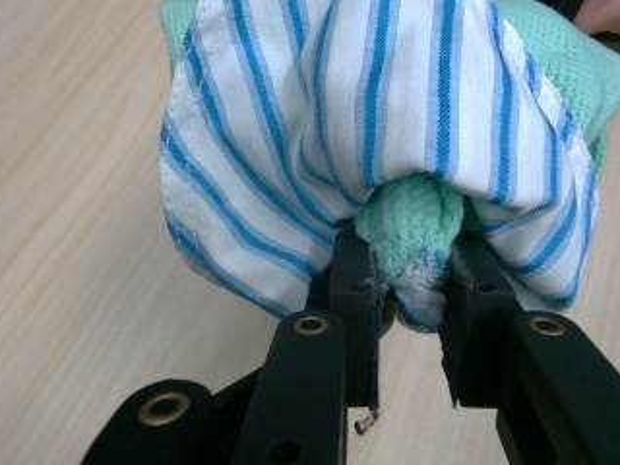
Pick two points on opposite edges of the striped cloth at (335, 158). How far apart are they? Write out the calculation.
Physical size ≈ 9.1 cm
Opposite edges: (161, 158), (589, 158)
Apparent size = 589 - 161 = 428 px
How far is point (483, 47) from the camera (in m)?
0.08
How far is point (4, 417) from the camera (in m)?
0.20
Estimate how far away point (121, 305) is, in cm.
22.6
